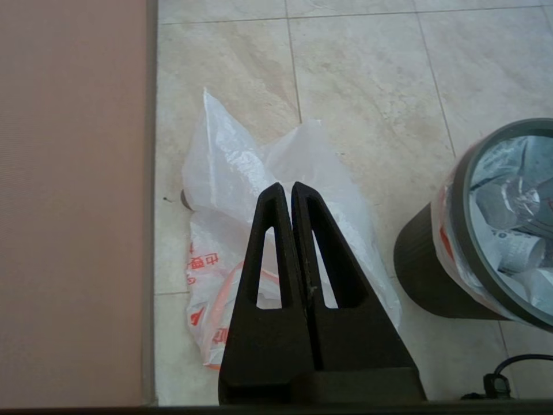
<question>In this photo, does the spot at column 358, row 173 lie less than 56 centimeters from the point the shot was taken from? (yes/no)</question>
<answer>no</answer>
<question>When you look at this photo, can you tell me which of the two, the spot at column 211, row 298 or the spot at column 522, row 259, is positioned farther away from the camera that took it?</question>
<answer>The spot at column 211, row 298, by depth.</answer>
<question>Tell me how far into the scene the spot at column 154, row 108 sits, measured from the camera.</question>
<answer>Approximately 77.0 centimeters.</answer>
